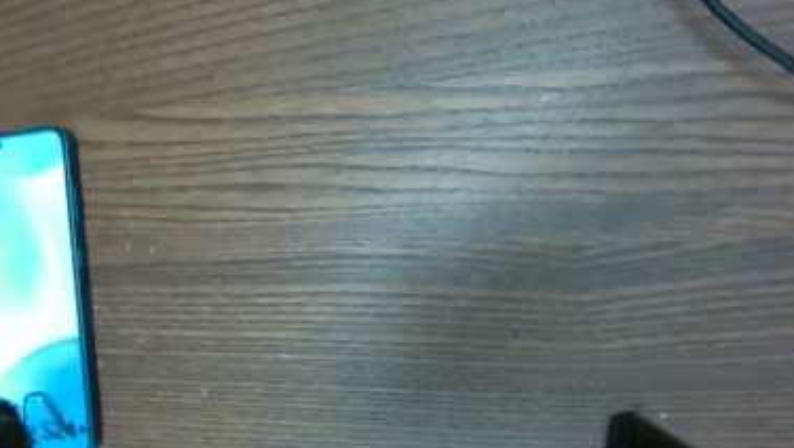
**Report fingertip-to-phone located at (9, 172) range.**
28.7 centimeters from the fingertips.

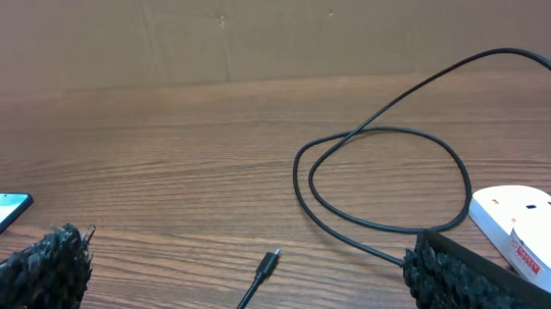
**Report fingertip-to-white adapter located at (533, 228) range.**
25.7 centimeters from the fingertips.

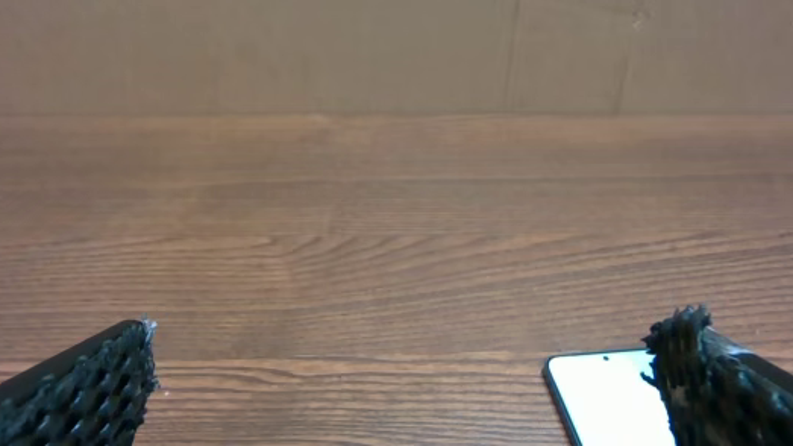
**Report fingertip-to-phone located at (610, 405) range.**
23.1 centimeters from the fingertips.

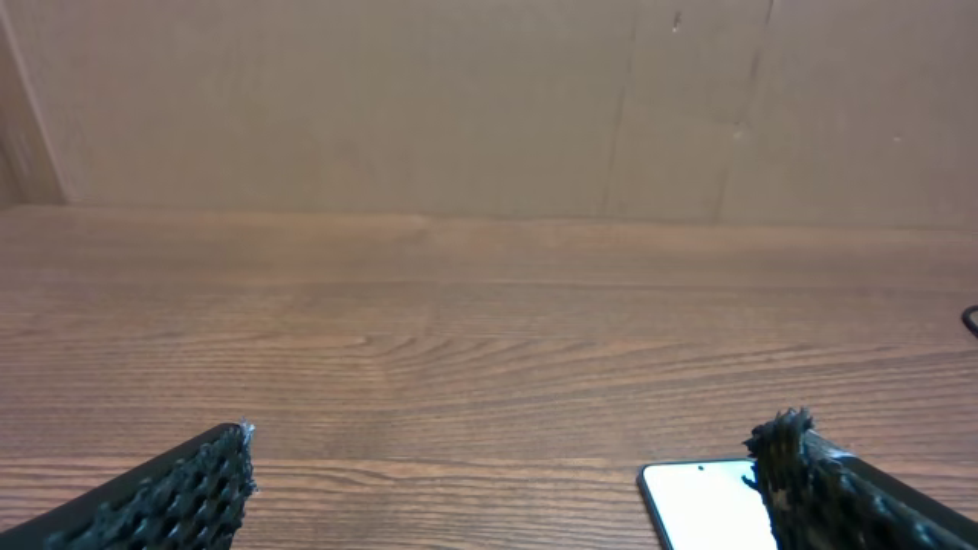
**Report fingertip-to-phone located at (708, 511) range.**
23.4 centimeters from the fingertips.

